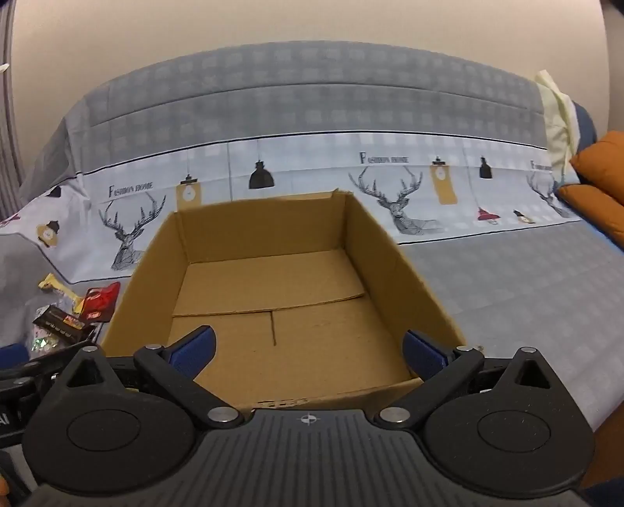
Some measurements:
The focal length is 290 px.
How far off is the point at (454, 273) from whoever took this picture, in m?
0.467m
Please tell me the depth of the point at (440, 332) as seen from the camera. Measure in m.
0.209m
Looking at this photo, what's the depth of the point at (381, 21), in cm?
64.3cm
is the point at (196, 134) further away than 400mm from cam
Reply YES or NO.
YES
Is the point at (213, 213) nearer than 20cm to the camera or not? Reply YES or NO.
NO
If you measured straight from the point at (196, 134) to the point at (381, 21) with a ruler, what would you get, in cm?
64.7cm
